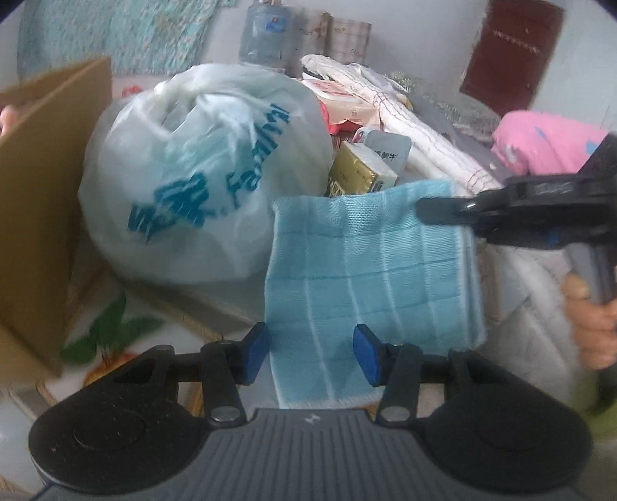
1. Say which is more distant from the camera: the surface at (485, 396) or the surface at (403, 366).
the surface at (403, 366)
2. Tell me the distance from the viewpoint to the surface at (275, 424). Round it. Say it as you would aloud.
six centimetres
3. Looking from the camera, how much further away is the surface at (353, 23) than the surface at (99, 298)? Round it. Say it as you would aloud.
one hundred twenty-three centimetres
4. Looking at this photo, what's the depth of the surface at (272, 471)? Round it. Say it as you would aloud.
five centimetres
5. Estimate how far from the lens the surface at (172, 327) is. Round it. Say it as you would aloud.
sixteen centimetres
